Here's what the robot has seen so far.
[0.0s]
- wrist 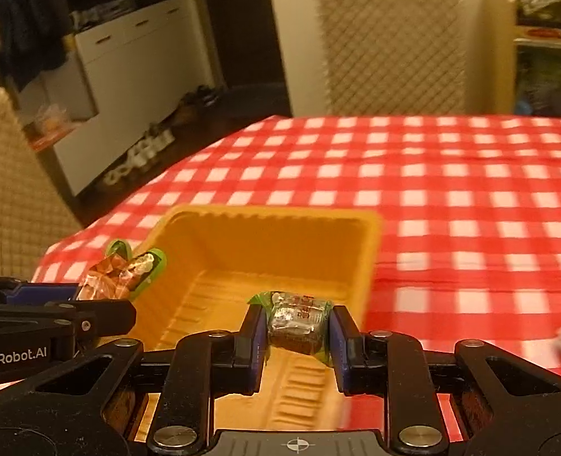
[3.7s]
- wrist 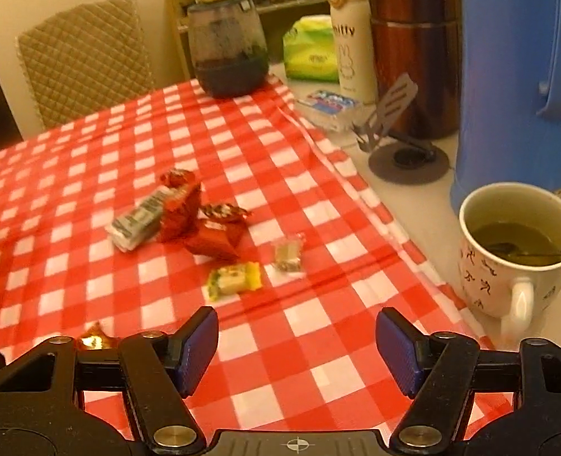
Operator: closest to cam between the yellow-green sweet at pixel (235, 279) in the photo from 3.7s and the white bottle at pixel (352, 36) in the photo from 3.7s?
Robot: the yellow-green sweet
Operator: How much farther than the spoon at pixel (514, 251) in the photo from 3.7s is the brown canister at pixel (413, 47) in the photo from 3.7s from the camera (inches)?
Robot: 5.6 inches
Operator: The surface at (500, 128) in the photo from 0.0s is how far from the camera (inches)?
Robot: 23.1 inches
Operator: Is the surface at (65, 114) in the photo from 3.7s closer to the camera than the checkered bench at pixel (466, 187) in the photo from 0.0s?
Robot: nope
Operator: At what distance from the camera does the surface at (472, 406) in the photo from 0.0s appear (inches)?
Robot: 2.9 inches
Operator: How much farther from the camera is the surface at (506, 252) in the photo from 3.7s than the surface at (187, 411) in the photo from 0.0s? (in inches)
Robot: 8.0 inches
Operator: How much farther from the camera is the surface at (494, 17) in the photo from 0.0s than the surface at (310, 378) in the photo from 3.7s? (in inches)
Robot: 28.8 inches
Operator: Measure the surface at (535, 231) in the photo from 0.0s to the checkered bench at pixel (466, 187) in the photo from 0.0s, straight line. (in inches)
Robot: 4.3 inches
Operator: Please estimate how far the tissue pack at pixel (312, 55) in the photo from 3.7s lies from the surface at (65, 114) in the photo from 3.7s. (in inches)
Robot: 38.8 inches
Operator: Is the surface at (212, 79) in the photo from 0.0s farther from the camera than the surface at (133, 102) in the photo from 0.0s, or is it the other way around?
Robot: the surface at (212, 79) in the photo from 0.0s
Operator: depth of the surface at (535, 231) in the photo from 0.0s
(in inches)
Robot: 15.4 inches
